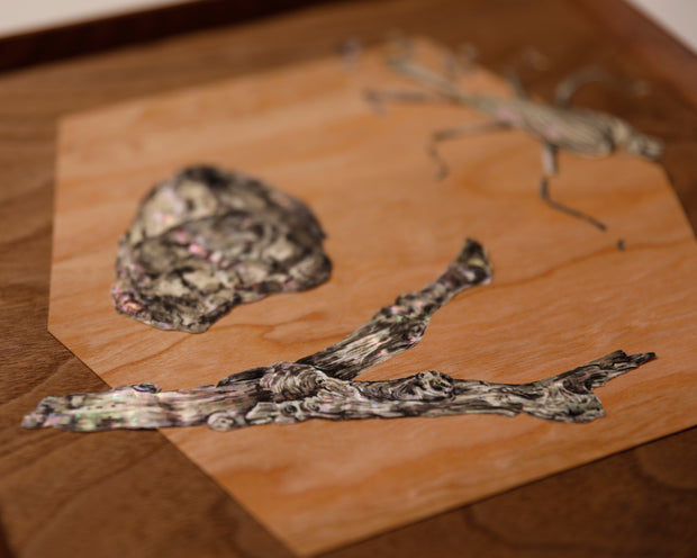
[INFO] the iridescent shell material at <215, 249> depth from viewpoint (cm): 21.9
